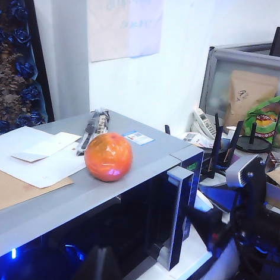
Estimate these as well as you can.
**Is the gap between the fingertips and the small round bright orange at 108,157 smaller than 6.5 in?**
nope

